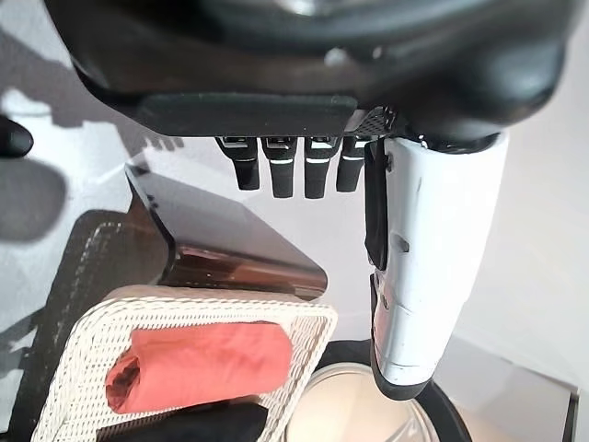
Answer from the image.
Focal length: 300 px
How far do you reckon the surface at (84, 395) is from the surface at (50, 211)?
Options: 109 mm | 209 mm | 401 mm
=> 401 mm
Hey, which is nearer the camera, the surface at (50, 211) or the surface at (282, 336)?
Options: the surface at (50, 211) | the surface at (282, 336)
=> the surface at (282, 336)
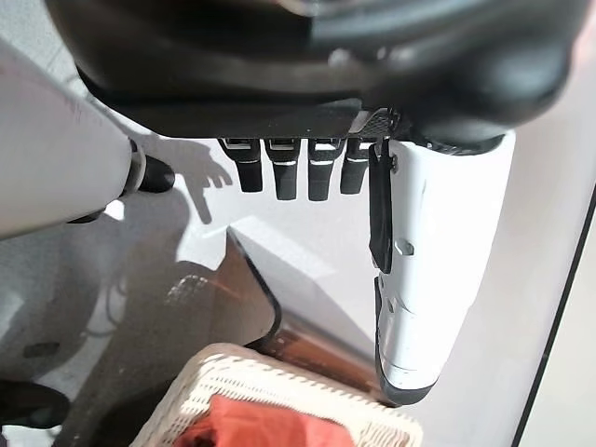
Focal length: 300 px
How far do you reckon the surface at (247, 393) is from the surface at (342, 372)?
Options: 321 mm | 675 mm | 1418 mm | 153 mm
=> 153 mm
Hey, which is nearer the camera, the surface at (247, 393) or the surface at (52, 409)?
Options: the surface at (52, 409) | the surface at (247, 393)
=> the surface at (247, 393)
